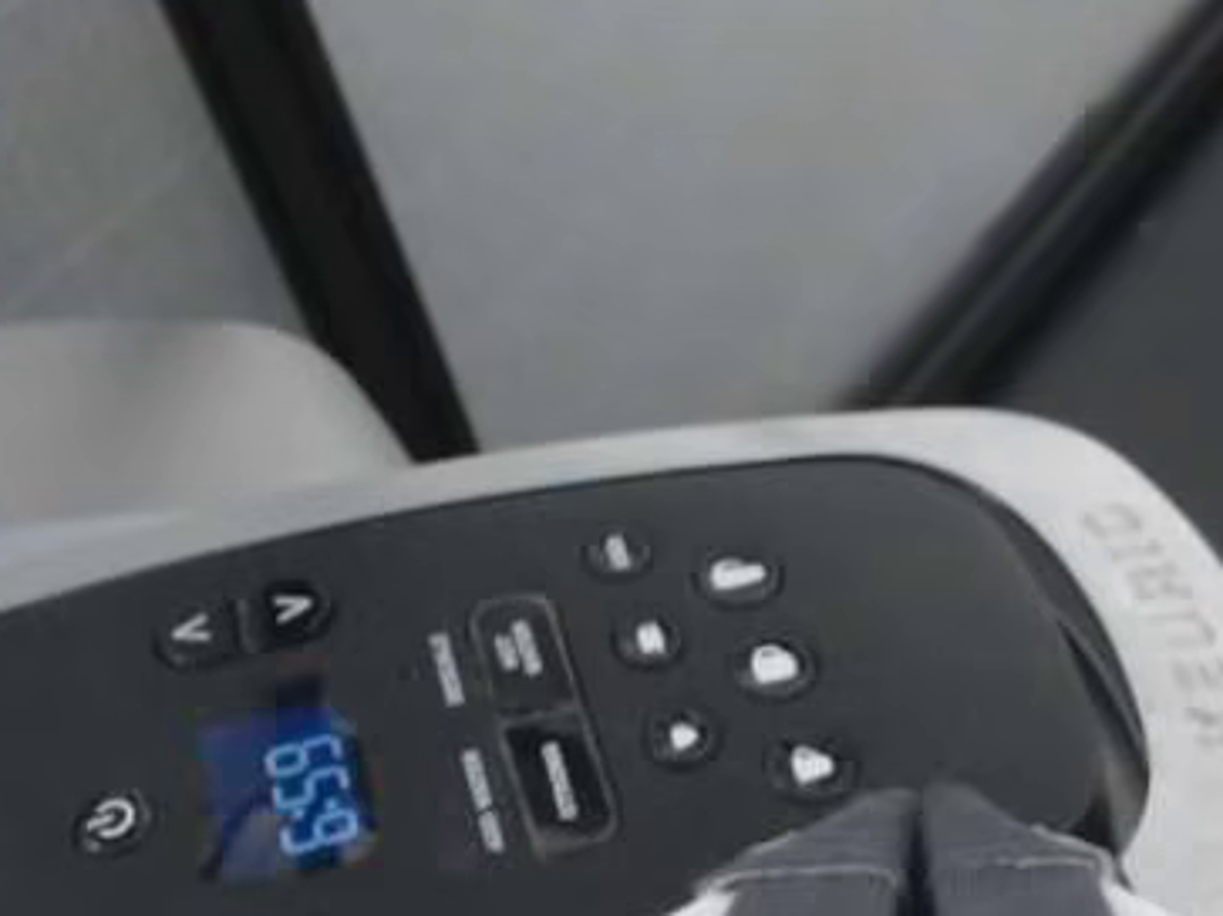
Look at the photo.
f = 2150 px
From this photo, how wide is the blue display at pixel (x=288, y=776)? Just about 18 mm.
